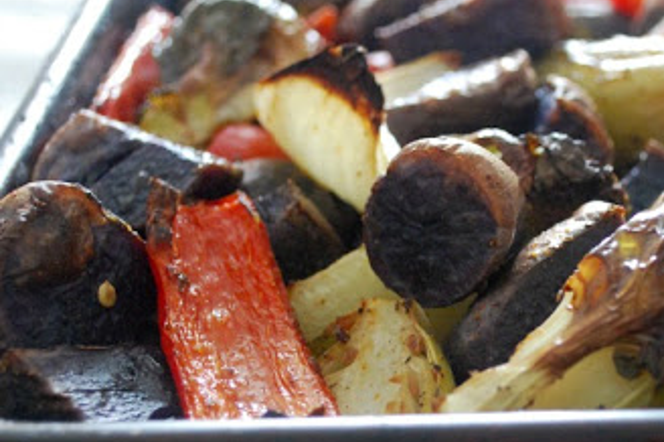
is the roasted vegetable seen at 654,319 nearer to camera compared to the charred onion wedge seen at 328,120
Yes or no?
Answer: yes
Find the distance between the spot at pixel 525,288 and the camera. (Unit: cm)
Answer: 32.3cm
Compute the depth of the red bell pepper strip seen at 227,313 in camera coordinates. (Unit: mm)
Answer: 328mm
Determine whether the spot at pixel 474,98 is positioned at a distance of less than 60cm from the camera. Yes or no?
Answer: yes
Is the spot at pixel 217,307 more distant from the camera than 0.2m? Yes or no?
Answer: yes
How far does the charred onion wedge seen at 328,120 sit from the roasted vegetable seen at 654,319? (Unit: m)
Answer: 0.092m
